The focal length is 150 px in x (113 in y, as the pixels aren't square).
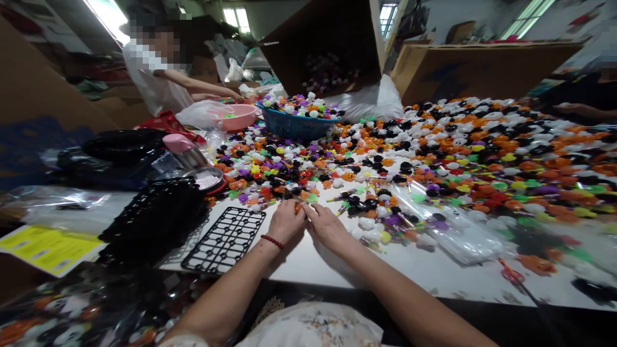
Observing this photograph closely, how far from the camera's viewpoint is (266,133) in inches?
28.80

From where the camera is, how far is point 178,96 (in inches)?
40.60

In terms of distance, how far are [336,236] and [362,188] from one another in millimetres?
286

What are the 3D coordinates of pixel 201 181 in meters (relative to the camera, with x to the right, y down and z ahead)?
(-0.359, 0.034, 0.537)

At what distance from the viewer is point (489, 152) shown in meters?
0.53

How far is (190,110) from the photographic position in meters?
0.75

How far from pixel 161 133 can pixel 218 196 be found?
0.38 m

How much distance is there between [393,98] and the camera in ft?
2.61

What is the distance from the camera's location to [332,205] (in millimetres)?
493

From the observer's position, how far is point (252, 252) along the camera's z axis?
0.31 m

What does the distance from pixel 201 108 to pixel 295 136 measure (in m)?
0.53

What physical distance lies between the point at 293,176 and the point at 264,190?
0.359ft

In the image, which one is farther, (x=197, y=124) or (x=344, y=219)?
(x=197, y=124)

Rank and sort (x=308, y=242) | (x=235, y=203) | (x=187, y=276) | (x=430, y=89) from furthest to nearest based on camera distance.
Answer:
(x=430, y=89) → (x=187, y=276) → (x=235, y=203) → (x=308, y=242)

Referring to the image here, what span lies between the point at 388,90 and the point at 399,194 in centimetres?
74.3

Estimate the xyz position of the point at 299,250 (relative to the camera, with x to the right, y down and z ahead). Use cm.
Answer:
(-1.2, 25.0, 37.7)

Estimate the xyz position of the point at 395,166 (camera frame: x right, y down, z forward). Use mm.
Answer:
(389, -42, 645)

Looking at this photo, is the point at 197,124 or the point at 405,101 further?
the point at 405,101

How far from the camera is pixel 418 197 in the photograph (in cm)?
48.9

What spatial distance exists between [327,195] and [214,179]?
41.2 centimetres

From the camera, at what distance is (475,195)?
482 millimetres

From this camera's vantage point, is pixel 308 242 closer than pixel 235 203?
Yes

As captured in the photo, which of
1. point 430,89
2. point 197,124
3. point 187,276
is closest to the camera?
point 187,276
